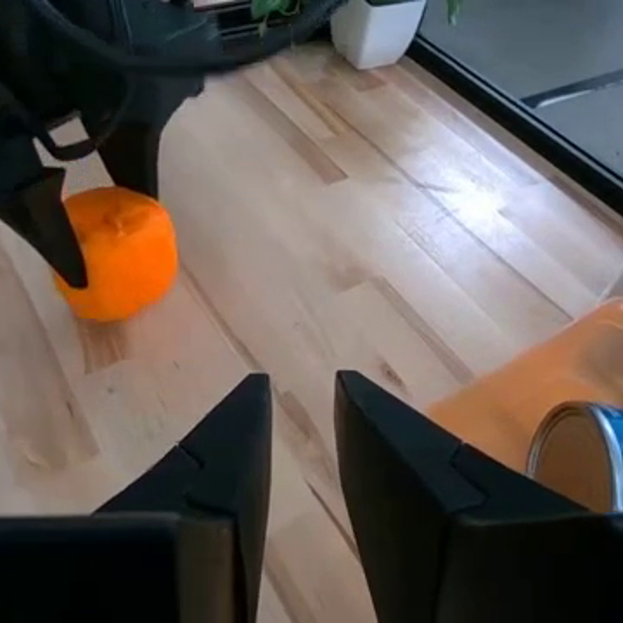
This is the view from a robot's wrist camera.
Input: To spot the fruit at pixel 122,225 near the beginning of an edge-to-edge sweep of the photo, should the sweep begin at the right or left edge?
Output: Left.
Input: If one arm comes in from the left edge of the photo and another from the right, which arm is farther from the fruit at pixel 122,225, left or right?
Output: Right.
